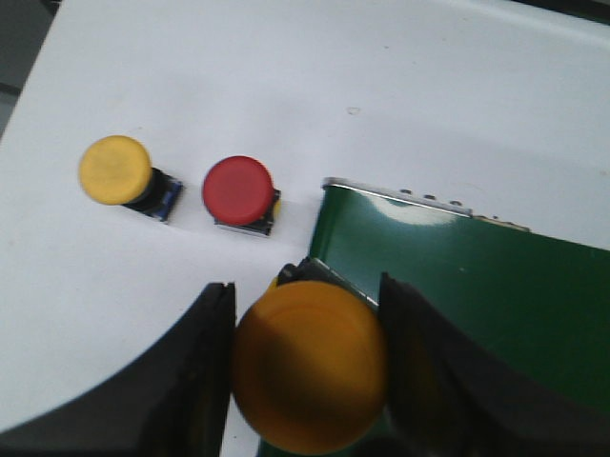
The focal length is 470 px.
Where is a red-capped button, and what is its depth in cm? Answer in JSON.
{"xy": [238, 190], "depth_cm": 24.8}
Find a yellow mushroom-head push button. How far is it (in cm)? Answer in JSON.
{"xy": [310, 357], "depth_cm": 10.6}
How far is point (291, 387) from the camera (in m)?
0.105
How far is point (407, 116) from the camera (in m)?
0.338
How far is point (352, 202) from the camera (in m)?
0.253
